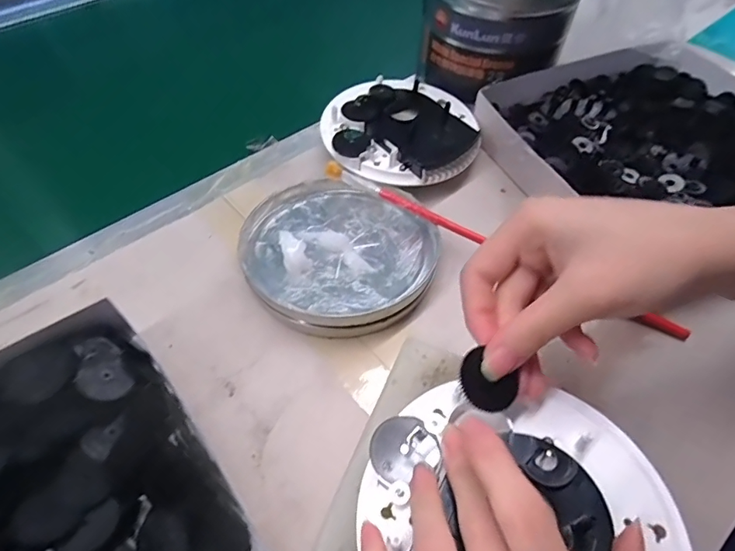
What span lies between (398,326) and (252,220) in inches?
4.88

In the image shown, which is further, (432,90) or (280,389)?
(432,90)

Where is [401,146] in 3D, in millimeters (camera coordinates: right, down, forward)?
(25, -96, 335)

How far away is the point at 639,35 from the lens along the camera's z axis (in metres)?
0.385

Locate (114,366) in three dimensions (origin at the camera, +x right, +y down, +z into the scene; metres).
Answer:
(-0.134, 0.048, 0.239)

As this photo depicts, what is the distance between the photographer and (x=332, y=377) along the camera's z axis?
0.262 metres

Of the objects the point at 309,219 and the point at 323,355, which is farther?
the point at 309,219

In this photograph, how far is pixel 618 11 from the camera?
0.384m

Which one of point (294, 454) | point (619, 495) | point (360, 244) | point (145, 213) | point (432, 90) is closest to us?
point (619, 495)

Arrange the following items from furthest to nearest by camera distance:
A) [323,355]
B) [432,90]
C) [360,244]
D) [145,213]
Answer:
[432,90]
[145,213]
[360,244]
[323,355]

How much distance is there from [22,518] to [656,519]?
0.263 metres

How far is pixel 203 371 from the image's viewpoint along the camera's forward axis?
26.6cm

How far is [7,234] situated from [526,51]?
75.2 centimetres

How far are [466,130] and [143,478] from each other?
0.310m

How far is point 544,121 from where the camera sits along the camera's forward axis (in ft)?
1.227

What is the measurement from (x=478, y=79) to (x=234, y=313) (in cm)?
27.8

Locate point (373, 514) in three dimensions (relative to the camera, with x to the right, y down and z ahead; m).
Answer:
(0.002, 0.098, 0.184)

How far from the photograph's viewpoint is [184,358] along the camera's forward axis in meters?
0.272

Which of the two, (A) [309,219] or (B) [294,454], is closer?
(B) [294,454]

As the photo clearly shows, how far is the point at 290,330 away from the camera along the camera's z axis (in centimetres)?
27.9

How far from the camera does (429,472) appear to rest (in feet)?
0.597

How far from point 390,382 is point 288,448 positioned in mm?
66

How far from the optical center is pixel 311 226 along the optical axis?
1.055 ft
